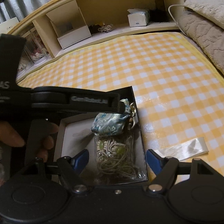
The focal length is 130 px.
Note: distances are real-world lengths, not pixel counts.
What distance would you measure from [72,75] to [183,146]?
16.60 inches

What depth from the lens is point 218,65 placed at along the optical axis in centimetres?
26.4

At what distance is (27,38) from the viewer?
56.2 cm

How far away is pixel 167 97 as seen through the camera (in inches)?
11.16

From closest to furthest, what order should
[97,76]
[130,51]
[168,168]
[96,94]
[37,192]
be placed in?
[37,192] → [168,168] → [96,94] → [97,76] → [130,51]

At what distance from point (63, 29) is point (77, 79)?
493 millimetres

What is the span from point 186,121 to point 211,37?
0.338 meters

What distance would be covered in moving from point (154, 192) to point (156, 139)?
19.9 cm

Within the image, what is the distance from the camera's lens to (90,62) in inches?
18.59

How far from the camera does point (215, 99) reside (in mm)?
242

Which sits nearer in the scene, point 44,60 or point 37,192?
point 37,192

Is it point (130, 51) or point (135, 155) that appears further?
point (130, 51)

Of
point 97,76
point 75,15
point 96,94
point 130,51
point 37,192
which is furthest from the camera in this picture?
point 75,15

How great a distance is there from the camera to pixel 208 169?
62 millimetres

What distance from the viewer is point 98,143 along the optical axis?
24.3 centimetres

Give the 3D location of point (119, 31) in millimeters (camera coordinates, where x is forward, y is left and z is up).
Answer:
(548, -32, 400)

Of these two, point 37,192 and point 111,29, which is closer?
point 37,192

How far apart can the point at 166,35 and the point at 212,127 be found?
1.484 feet

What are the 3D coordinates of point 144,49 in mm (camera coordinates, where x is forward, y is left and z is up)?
(428, -118, 236)

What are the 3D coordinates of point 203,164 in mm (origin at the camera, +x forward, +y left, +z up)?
(68, -65, -36)

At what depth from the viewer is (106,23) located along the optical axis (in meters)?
0.664

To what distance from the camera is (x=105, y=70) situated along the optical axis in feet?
1.349

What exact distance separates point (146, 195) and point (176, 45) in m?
0.513
